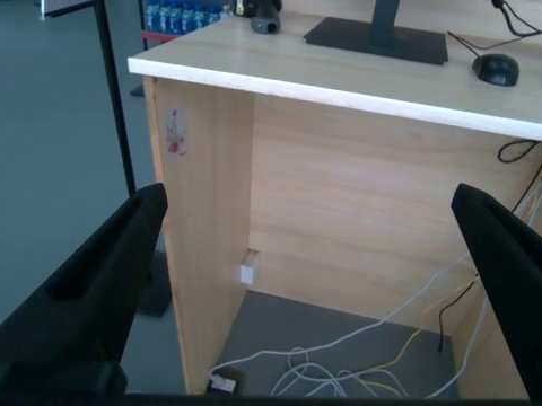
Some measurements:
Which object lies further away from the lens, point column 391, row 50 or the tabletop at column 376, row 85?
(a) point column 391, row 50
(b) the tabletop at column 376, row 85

a

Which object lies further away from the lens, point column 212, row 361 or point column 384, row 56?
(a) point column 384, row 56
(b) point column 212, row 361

b

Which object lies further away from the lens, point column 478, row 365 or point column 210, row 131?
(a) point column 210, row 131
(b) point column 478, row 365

b

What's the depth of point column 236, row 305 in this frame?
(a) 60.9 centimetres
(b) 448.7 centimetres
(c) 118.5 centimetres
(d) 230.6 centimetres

c

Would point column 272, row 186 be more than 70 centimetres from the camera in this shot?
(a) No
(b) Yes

b

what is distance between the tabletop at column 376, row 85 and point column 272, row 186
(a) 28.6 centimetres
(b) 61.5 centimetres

b

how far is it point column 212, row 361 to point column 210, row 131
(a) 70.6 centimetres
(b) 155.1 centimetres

a

